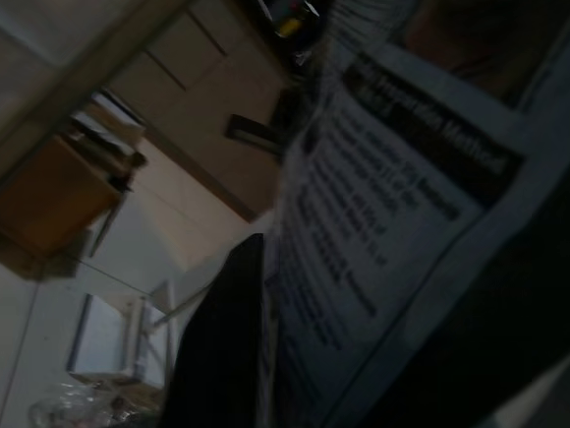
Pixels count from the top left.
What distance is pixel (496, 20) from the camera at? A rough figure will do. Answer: Depth: 7 cm.
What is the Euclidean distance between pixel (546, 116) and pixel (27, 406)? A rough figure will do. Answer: I get 101 cm.
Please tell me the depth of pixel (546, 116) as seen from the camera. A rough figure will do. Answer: It's about 6 cm away.
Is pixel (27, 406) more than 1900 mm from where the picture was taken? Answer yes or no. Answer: no
